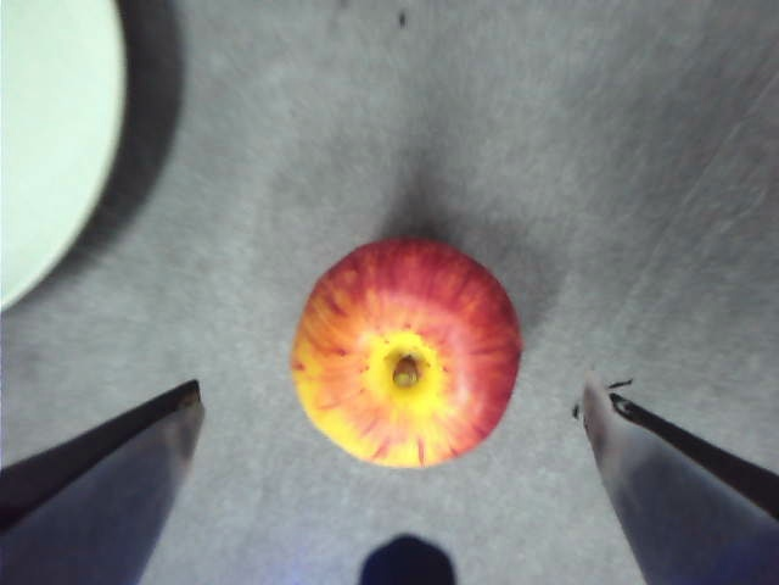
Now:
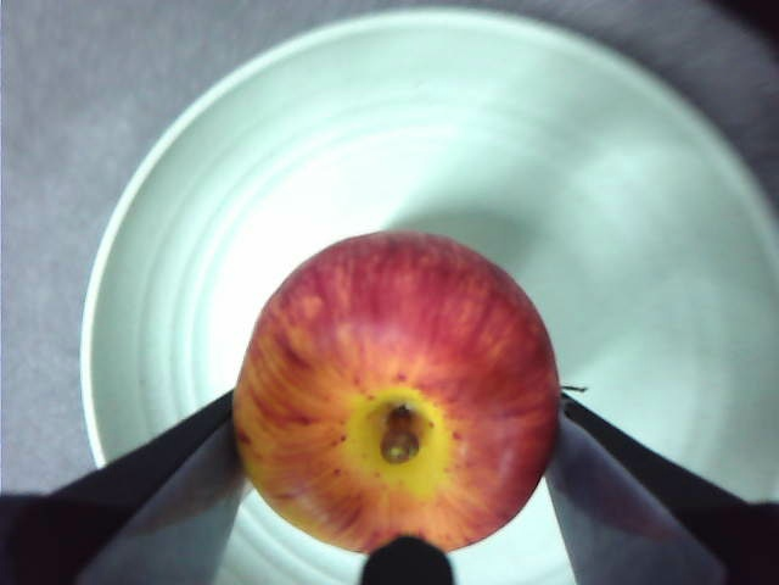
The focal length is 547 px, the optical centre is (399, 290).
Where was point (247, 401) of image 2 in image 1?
moved
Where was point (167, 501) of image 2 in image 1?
on the gripper
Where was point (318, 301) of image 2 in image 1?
moved
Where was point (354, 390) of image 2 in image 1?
moved
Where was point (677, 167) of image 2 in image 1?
out of view
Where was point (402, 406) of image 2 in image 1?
moved
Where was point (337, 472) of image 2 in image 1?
moved
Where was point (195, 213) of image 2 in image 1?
out of view
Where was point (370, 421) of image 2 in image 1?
moved
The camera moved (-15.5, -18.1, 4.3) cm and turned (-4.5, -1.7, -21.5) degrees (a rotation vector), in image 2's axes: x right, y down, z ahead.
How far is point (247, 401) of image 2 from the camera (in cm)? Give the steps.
Match in image 1: it moved, so can't triangulate
Estimated depth ≈ 11.0 cm
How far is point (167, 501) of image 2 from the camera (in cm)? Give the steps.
Match in image 1: it moves with the camera, so can't triangulate
Estimated depth ≈ 9.2 cm
